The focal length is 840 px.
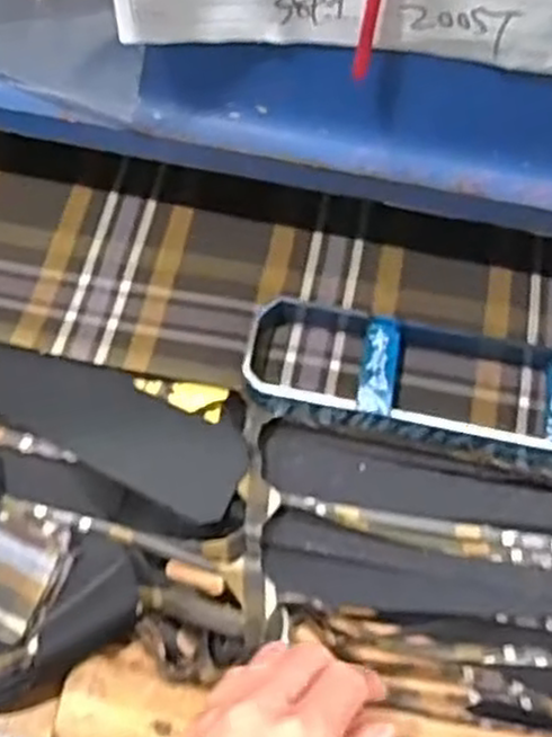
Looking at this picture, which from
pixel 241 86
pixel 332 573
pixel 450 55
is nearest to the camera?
pixel 450 55

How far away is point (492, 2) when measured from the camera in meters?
0.350

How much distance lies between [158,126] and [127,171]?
8.8cm

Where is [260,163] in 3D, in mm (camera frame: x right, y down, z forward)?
(-9, -113, 456)

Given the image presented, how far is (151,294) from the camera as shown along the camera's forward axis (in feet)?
1.676

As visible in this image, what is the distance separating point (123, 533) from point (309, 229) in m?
0.219

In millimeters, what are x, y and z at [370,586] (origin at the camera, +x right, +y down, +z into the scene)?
(50, 118, 478)

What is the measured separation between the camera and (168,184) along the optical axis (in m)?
0.532

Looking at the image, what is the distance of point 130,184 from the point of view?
1.746 ft

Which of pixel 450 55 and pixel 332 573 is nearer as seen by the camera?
pixel 450 55

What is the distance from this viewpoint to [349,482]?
478 mm

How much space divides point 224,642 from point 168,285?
208mm

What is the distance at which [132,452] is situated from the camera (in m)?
0.470

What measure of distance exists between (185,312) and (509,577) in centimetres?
23.3

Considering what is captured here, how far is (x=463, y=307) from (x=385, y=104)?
149mm

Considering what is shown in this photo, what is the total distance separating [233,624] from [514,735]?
0.158 meters

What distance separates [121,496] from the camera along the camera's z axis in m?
0.473

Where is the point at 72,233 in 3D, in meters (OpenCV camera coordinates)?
(-0.131, -0.087, 0.524)

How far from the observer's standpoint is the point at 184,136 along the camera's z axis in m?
0.449

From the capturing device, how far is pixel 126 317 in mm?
503

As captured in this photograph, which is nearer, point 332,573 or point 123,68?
point 123,68

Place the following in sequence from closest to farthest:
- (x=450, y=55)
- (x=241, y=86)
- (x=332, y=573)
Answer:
(x=450, y=55)
(x=241, y=86)
(x=332, y=573)
